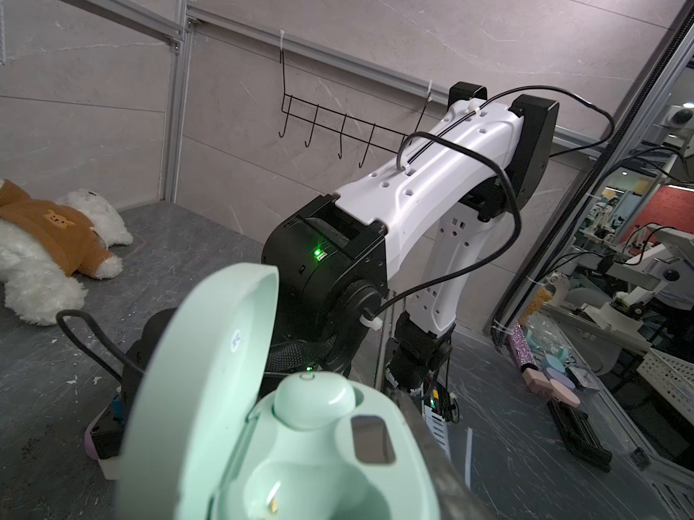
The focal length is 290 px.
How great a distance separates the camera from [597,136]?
0.631m

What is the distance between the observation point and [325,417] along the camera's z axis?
0.071 metres

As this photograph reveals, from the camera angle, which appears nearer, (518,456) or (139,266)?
(518,456)

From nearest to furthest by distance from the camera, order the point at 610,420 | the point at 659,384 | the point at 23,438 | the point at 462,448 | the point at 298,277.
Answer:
the point at 298,277 < the point at 23,438 < the point at 462,448 < the point at 610,420 < the point at 659,384

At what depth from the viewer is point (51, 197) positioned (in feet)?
1.863

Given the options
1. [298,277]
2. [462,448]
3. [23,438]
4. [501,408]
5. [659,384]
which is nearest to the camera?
[298,277]

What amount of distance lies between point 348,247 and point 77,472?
1.159 ft

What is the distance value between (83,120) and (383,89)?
2.168 ft

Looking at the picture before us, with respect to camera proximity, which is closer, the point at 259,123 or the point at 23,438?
the point at 23,438

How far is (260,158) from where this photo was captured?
2.602 feet

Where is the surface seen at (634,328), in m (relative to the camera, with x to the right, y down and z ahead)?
(0.991, 0.219, 1.086)

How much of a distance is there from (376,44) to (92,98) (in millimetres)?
629

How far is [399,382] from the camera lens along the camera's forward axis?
1.725 feet

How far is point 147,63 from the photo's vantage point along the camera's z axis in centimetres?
66.0

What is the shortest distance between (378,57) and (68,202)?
2.238ft

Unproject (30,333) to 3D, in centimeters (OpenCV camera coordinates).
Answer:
(-42.8, 9.3, 37.2)

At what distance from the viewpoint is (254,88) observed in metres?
0.731

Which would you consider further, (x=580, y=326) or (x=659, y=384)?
(x=580, y=326)

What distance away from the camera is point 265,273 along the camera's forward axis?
3.18 inches

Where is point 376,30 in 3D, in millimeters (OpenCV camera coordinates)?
(65, -482, 637)

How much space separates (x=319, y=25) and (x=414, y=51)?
22.7 cm

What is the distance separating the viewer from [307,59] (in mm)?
681

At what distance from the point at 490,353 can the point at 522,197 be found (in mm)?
528
